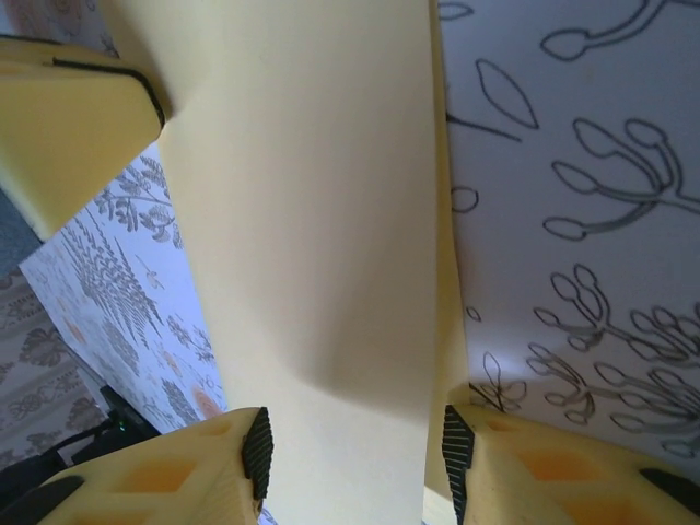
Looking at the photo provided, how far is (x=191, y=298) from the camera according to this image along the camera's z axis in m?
0.17

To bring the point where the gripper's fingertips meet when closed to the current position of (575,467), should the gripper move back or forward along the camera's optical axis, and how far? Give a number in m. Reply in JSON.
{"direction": "back", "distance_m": 0.026}

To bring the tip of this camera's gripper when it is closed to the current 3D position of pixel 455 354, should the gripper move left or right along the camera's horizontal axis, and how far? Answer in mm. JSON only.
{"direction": "right", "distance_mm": 19}

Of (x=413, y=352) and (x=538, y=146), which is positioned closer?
(x=538, y=146)

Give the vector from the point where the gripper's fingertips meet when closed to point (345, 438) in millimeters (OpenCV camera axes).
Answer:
(-4, 20, 42)

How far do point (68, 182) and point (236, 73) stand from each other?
0.148 feet

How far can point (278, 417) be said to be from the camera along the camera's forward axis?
0.17 meters

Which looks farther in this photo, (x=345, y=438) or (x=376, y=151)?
(x=345, y=438)

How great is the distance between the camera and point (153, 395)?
0.33 meters

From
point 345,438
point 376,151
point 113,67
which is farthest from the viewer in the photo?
point 345,438

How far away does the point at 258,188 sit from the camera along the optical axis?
0.10 meters

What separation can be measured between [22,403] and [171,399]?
1.733 ft

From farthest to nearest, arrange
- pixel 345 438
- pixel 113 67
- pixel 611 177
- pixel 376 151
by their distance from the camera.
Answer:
1. pixel 345 438
2. pixel 113 67
3. pixel 376 151
4. pixel 611 177

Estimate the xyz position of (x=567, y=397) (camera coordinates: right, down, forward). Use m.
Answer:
(0.036, 0.023, 0.072)

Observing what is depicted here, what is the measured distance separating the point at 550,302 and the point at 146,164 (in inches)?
5.14

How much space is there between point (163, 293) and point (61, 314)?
0.40 m

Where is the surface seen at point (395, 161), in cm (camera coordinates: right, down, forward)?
(0.7, -1.7, 7.3)

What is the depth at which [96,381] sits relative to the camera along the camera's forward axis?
1.886ft

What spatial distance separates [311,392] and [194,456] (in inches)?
2.67

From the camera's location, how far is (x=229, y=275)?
136mm

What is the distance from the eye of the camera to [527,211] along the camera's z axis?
0.06 metres

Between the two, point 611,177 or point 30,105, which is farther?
point 30,105

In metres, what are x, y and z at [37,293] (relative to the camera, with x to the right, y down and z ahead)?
(-0.416, 0.042, 0.556)

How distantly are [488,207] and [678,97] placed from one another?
0.03 metres

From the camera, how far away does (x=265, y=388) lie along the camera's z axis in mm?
162

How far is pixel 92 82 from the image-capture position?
9.4 centimetres

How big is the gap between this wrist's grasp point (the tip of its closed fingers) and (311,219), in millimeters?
46
